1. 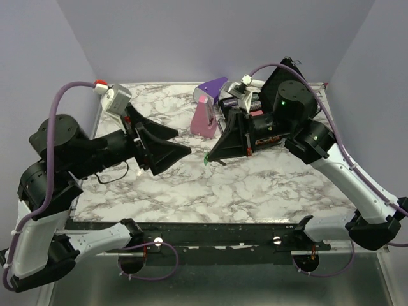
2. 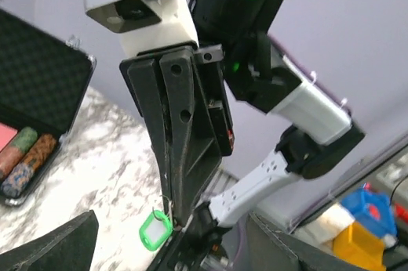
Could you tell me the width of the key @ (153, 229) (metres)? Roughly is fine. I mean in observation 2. 0.02 m
